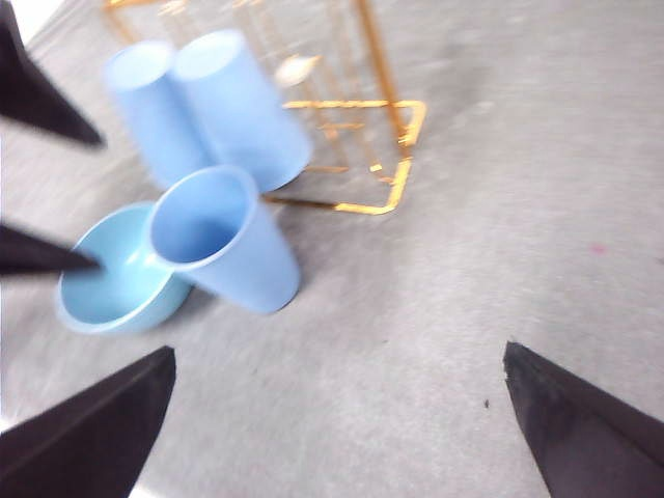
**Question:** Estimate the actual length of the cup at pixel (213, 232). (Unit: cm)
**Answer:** 11.3 cm

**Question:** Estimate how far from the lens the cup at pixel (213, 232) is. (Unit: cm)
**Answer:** 36.9 cm

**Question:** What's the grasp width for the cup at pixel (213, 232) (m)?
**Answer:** 0.074 m

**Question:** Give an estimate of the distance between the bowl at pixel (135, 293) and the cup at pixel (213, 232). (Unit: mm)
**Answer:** 120 mm

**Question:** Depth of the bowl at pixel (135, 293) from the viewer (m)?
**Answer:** 0.432 m

